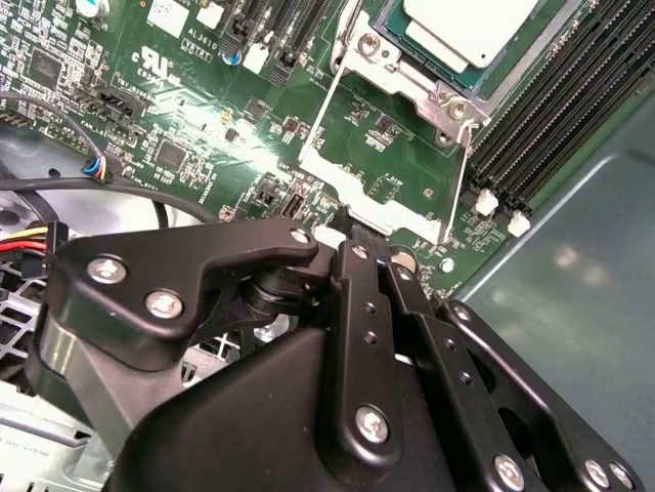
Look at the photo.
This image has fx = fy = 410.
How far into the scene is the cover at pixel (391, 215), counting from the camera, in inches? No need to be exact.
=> About 8 inches.
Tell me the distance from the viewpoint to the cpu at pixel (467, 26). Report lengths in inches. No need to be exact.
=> That's 6 inches.
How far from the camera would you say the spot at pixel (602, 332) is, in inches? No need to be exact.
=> I'd estimate 6 inches.
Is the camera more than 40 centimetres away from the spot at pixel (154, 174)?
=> Nope
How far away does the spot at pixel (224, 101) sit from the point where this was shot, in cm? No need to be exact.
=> I'd estimate 17 centimetres.
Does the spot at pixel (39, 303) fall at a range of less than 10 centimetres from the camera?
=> Nope
